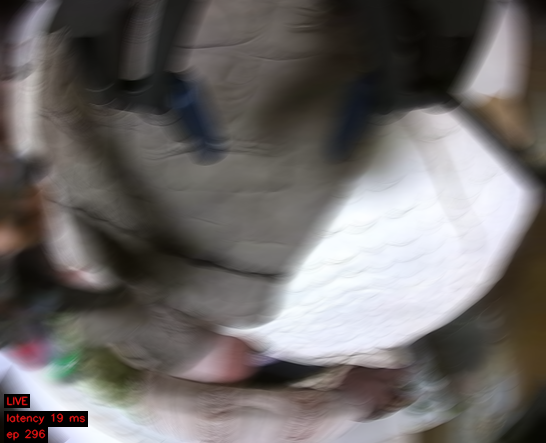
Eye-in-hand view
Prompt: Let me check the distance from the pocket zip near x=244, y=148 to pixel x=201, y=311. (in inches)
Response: 12.9 inches

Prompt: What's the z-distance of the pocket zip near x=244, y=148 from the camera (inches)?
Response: 7.6 inches

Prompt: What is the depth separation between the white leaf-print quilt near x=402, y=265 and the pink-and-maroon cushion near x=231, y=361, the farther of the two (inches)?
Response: 8.7 inches

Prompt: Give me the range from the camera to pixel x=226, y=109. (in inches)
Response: 6.9 inches

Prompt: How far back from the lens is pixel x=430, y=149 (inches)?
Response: 7.5 inches

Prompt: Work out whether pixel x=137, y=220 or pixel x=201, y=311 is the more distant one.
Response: pixel x=201, y=311

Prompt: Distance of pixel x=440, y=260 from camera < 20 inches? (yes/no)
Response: yes

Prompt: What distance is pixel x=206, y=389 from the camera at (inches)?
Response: 17.7 inches

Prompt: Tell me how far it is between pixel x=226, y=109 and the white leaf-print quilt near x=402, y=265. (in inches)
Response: 14.0 inches

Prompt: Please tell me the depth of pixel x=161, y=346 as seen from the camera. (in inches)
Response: 17.9 inches

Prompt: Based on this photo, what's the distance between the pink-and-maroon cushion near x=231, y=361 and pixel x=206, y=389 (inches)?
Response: 5.3 inches

